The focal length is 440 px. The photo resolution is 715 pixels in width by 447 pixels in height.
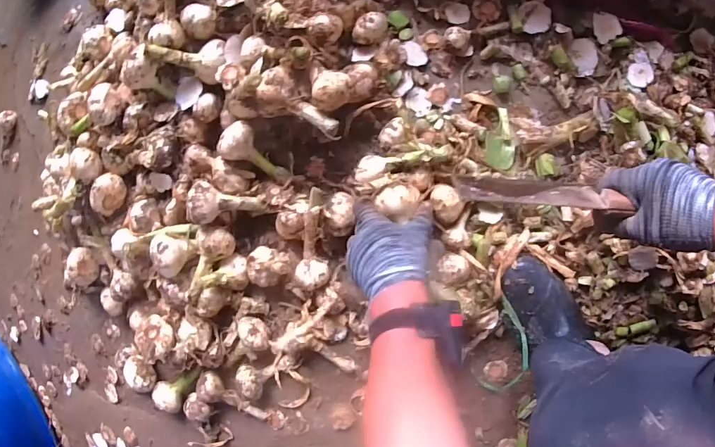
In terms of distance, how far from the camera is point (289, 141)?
552 millimetres

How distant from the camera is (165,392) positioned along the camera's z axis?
0.620m

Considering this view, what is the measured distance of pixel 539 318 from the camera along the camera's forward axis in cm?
49.9

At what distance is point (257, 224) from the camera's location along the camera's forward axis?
1.980 ft

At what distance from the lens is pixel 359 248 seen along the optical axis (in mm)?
476

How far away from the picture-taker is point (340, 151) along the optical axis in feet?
1.872

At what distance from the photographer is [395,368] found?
1.189ft

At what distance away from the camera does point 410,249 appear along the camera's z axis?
1.469 feet
